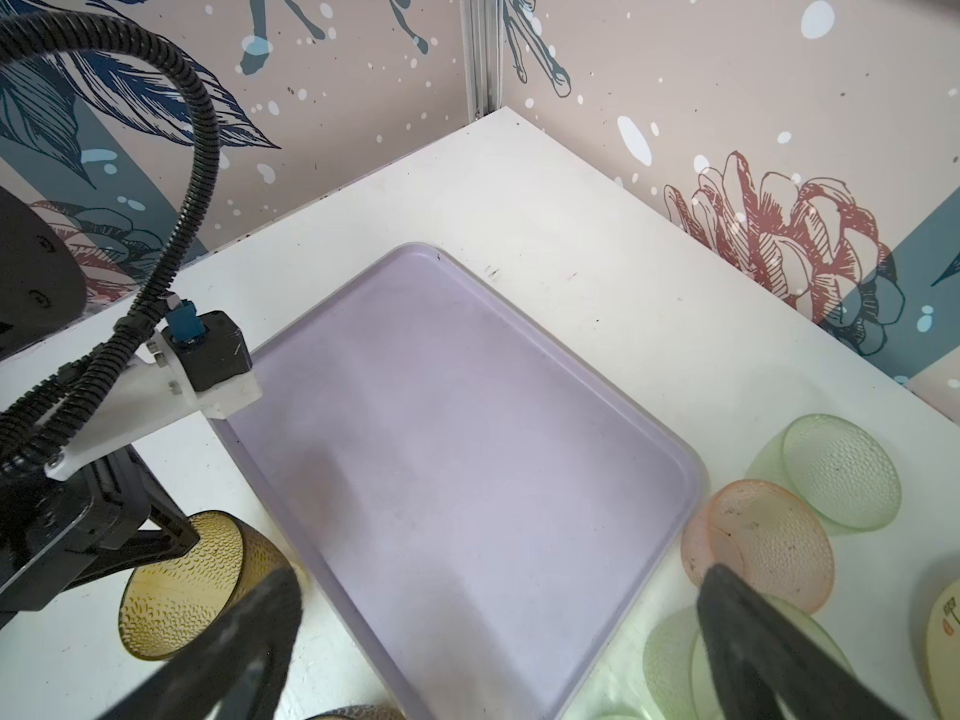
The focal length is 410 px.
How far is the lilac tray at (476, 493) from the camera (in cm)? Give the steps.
True size ≈ 38.8 cm
Edges: (258, 349), (611, 632)
Size in the image = √((611 − 258)² + (632 − 349)²) = 452 px
Distance from the camera = focal length × true size / size in the image = 410 × 38.8 / 452 = 35.2 cm
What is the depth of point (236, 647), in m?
0.072
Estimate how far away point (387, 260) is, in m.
0.458
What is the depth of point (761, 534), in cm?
26.5
